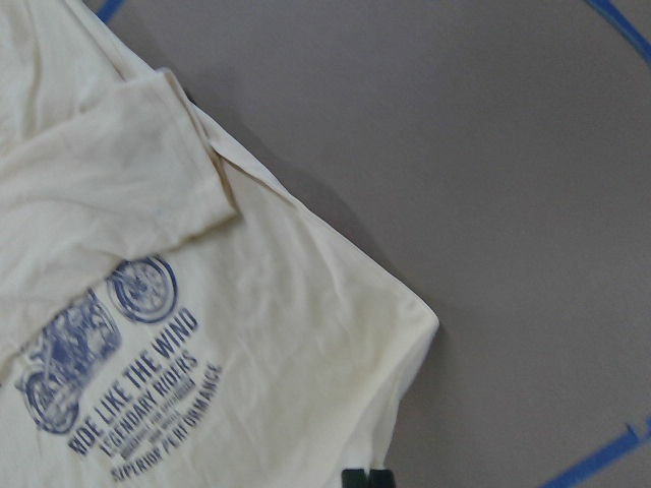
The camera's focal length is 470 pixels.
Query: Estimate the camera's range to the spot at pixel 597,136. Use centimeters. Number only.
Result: 27.2
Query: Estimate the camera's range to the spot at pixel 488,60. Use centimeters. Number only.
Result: 28.1
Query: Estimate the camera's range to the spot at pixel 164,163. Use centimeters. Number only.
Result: 30.7
